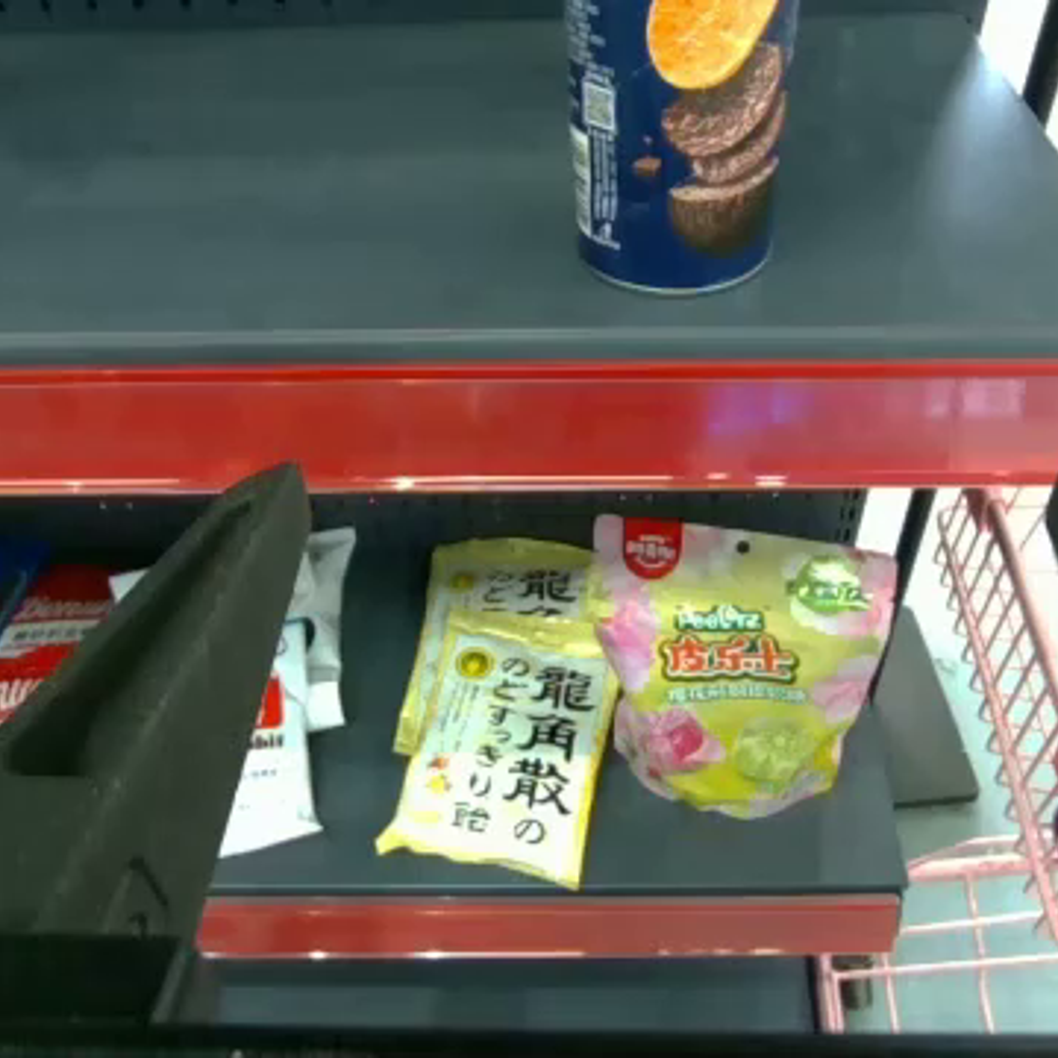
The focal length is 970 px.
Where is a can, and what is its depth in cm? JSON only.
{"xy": [677, 60], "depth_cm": 25.8}
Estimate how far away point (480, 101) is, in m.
0.433
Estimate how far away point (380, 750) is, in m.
0.664
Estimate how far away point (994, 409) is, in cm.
29.8
